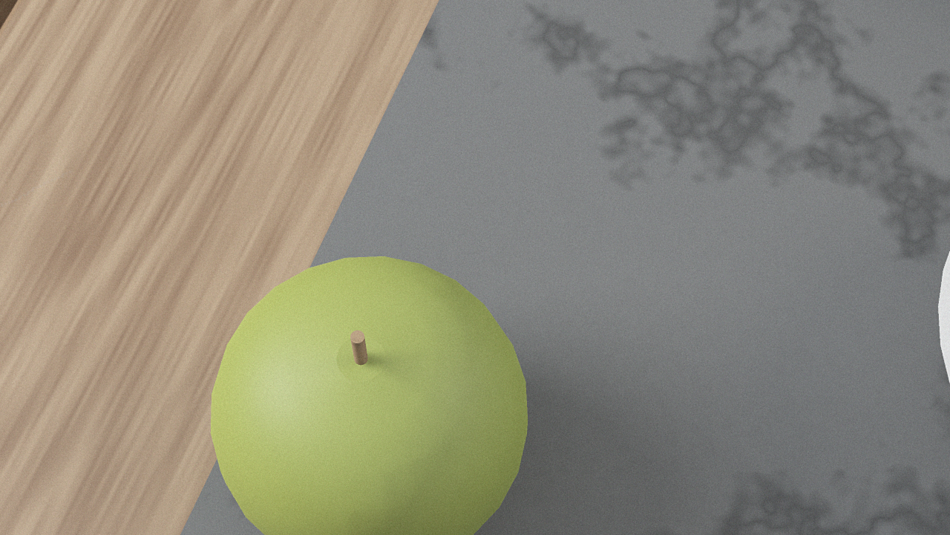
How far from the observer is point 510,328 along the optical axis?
378 millimetres

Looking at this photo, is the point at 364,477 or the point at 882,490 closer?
the point at 364,477

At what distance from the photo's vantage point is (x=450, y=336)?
12.56 inches

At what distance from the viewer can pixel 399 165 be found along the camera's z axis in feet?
1.296

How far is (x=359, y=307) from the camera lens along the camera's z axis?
1.045 feet

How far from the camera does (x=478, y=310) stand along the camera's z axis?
0.330 m

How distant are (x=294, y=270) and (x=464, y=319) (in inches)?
2.83

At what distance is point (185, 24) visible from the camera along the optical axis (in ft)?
1.352

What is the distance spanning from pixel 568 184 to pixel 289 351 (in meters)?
0.101

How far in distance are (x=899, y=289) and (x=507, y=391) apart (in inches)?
4.19

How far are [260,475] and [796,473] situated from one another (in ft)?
0.384

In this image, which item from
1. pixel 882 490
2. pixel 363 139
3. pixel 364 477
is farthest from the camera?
pixel 363 139

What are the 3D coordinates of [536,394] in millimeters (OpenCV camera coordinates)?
(13, 27, 371)

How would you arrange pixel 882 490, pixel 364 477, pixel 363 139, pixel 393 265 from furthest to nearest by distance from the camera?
pixel 363 139 > pixel 882 490 > pixel 393 265 > pixel 364 477

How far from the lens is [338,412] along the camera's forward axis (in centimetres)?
31.0

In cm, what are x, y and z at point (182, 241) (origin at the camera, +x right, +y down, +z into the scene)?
(-6.6, -0.6, 38.7)

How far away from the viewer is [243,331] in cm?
32.8

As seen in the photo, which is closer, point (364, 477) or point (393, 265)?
point (364, 477)

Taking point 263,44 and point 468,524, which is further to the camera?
point 263,44

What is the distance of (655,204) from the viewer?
0.390 meters

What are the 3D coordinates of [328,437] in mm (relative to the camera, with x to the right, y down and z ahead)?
(-26, 30, 310)

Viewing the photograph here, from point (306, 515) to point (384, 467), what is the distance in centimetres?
1.8
